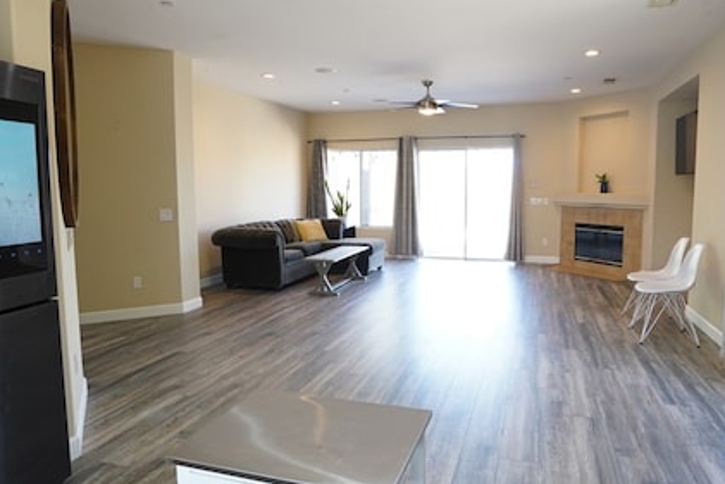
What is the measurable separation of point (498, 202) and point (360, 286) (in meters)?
3.46

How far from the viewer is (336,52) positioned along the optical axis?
511 cm

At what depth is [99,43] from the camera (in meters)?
4.86

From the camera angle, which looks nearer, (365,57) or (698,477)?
(698,477)

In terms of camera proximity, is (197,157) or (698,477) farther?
(197,157)

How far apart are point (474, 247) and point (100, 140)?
632 cm

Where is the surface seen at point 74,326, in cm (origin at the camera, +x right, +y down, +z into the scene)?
(-160, 47, 284)

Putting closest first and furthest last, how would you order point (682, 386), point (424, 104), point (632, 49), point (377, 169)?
point (682, 386), point (632, 49), point (424, 104), point (377, 169)

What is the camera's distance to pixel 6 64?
1.97 metres

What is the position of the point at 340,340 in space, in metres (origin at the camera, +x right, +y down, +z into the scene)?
(-0.19, 0.88, 4.47)

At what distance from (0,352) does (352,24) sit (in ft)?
11.4

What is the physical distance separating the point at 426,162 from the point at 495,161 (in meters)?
1.27

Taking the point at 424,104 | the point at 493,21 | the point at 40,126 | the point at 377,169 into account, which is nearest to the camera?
the point at 40,126

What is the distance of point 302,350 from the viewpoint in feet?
13.8

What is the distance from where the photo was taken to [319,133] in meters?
9.66

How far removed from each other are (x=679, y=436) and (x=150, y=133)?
16.8ft

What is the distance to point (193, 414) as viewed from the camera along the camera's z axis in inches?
120

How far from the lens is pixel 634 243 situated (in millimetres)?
6916

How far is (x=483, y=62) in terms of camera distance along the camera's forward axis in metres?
5.52

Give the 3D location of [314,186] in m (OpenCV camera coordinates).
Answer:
(-0.91, -1.07, 9.53)

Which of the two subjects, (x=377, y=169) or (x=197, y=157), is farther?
(x=377, y=169)

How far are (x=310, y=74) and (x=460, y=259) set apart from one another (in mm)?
4488

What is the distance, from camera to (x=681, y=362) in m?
3.75
